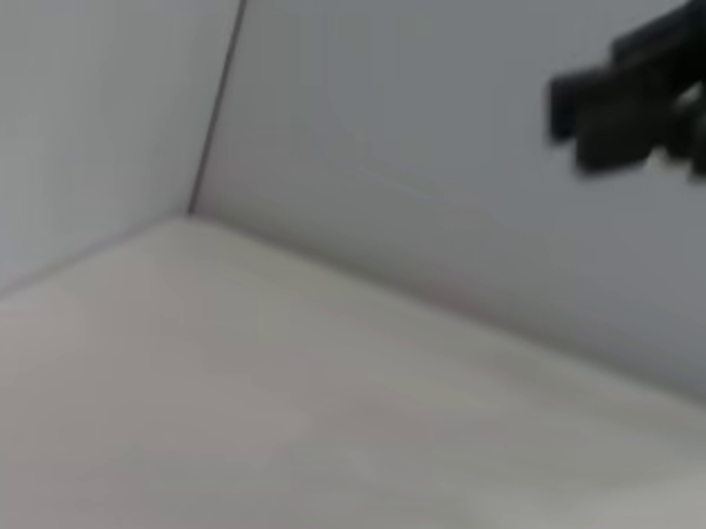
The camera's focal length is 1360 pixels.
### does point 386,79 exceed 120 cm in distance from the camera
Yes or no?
No.

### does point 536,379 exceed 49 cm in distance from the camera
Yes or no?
Yes.

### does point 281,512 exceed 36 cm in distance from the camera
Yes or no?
Yes.

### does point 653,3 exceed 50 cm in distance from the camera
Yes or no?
Yes.

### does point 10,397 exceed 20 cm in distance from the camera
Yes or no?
Yes.

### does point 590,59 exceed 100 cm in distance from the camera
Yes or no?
No.

